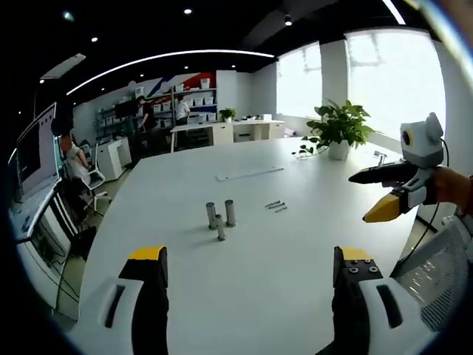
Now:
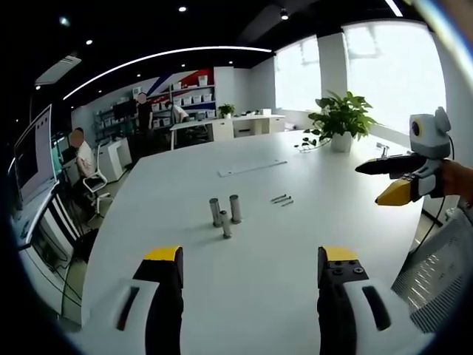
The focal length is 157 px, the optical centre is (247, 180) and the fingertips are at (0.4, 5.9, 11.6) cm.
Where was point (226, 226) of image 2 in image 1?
[221, 229]
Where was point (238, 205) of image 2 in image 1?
[232, 210]
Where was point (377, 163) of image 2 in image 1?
[369, 172]
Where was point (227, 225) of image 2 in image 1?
[221, 228]
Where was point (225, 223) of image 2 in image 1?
[219, 226]
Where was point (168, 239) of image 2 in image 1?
[163, 239]
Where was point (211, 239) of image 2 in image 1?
[206, 241]
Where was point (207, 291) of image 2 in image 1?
[201, 290]
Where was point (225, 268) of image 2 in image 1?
[219, 269]
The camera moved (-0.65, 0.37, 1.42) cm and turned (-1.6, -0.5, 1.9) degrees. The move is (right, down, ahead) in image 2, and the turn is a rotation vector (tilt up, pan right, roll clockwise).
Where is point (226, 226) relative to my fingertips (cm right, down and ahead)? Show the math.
Match in image 1: (221, 229)
Lens distortion: small
Without the rotation = (221, 229) rotated by (1.6, 0.5, -1.9) degrees = (224, 225)
Disparity in x = 224 − 226 = -2 px, too small to triangulate
Depth by eye ≈ 29.3 cm
Right of the camera ≈ -3.9 cm
Down from the camera ≈ 8.9 cm
Offset = (right, down, depth) − fingertips = (-3.9, 8.9, 29.3) − (0.4, 5.9, 11.6) = (-4.3, 3.0, 17.7) cm
Between the fingers? no
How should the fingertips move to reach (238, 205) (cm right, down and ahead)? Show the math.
Match in image 1: (232, 210)
Lens distortion: small
Without the rotation = (232, 210) rotated by (1.6, 0.5, -1.9) degrees = (234, 206)
Disparity in x = 234 − 238 = -4 px, too small to triangulate
Depth by eye ≈ 32.7 cm
Right of the camera ≈ -1.8 cm
Down from the camera ≈ 5.4 cm
Offset = (right, down, depth) − fingertips = (-1.8, 5.4, 32.7) − (0.4, 5.9, 11.6) = (-2.2, -0.5, 21.1) cm
Between the fingers? no
